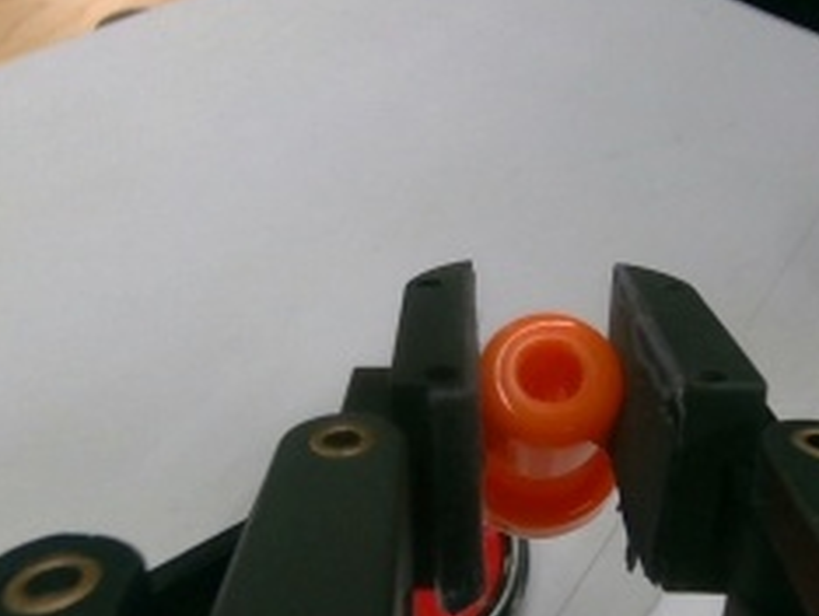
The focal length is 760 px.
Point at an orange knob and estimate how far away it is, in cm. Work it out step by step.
Position in the image: (547, 362)
Endpoints: (551, 316), (551, 533)
Size in pixels = 533 - 316 = 217 px
Physical size: about 3.0 cm
Distance from the camera = focal length * physical size / size in pixels = 760 * 3.0 / 217 = 10.5 cm
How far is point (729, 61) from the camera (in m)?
0.397
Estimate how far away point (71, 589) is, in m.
0.060
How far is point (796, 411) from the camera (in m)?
0.248
